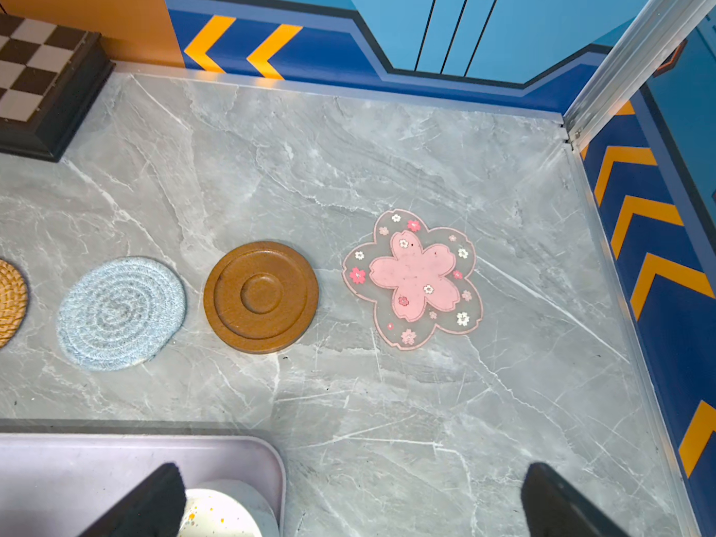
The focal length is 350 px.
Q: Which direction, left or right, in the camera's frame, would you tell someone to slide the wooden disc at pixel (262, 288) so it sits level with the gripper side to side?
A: Right.
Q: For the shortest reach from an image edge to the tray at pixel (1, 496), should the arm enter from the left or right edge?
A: Left.
